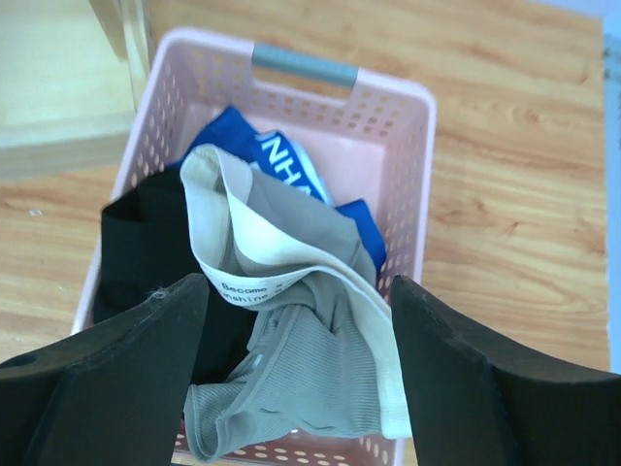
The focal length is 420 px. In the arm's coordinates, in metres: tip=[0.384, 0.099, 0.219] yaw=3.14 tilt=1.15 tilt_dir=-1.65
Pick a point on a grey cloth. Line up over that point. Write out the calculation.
Grey cloth: at (300, 385)
Spot straight below the gripper: (278, 310)
Gap right in the picture ~ 0.013 m
Gap up in the picture ~ -0.042 m
Picture right, in the arm's axes = (cos(yaw), sin(yaw)) = (cos(3.14), sin(3.14)) = (-1.000, 0.002)
Picture up, in the arm's axes = (-sin(yaw), cos(yaw)) = (-0.002, -1.000)
Move = gap right * picture right + gap up * picture up = 0.013 * (-1.000, 0.002) + (-0.042) * (-0.002, -1.000) = (-0.013, 0.042) m
Target = tip + move = (0.384, 0.099) + (-0.013, 0.042) = (0.371, 0.141) m
Length of the move = sqrt((-0.013)**2 + 0.042**2) = 0.044 m
Lined up already (within 0.02 m)? 0.044 >= 0.02, so no
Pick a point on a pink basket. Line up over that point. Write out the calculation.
Pink basket: at (363, 135)
Spot straight below the gripper: (278, 310)
Gap right in the picture ~ 0.081 m
Gap up in the picture ~ 0.167 m
Picture right, in the arm's axes = (cos(yaw), sin(yaw)) = (cos(3.14), sin(3.14)) = (-1.000, 0.002)
Picture up, in the arm's axes = (-sin(yaw), cos(yaw)) = (-0.002, -1.000)
Move = gap right * picture right + gap up * picture up = 0.081 * (-1.000, 0.002) + 0.167 * (-0.002, -1.000) = (-0.081, -0.167) m
Target = tip + move = (0.384, 0.099) + (-0.081, -0.167) = (0.303, -0.068) m
Length of the move = sqrt((-0.081)**2 + (-0.167)**2) = 0.186 m
Lined up already (within 0.02 m)? 0.186 >= 0.02, so no
